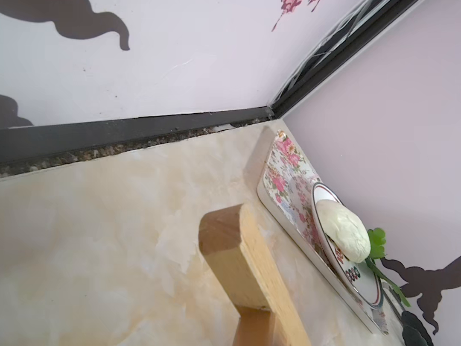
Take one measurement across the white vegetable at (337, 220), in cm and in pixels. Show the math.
Actual size ≈ 11.8 cm
Edge pixels: (320, 200), (368, 255)
Size in the image = √((368 − 320)² + (255 − 200)²) = 73 px
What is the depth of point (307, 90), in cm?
65.6
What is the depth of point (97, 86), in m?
0.22
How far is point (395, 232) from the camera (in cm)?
68.3
